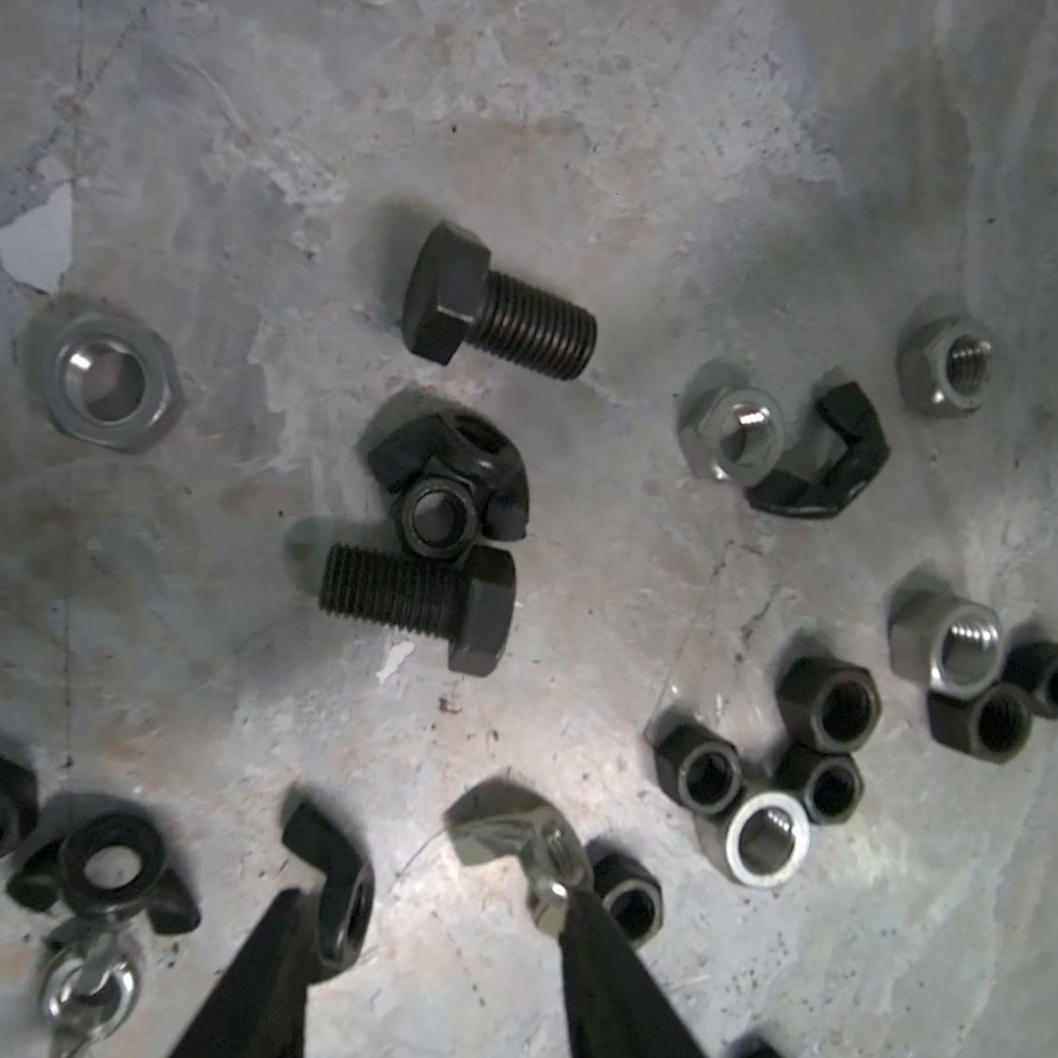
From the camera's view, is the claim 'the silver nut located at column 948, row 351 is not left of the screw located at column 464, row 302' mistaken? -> no
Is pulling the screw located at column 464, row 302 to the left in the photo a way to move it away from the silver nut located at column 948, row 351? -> yes
